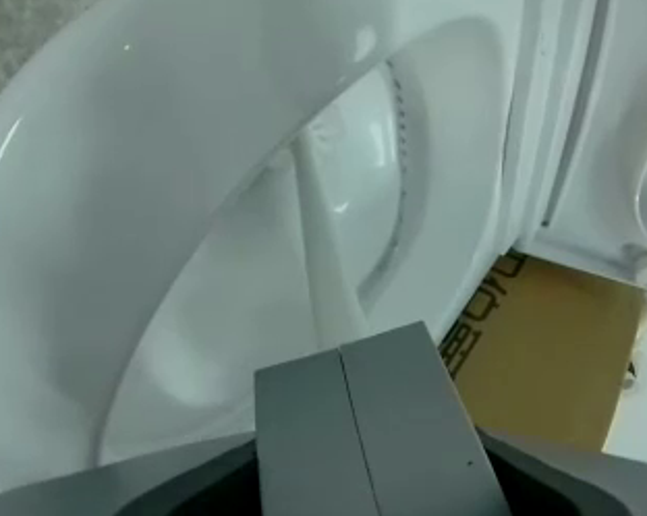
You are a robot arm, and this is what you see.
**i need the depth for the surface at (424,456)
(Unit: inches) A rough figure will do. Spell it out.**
Three inches.

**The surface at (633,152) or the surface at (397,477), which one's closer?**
The surface at (397,477).

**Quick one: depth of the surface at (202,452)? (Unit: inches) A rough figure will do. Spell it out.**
Three inches.

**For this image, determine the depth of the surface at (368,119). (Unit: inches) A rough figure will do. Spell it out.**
Thirteen inches.

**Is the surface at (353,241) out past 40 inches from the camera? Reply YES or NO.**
NO.

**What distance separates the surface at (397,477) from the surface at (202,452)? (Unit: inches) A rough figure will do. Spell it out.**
Two inches.

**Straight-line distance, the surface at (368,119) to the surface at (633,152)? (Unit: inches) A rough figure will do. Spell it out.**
Eleven inches.

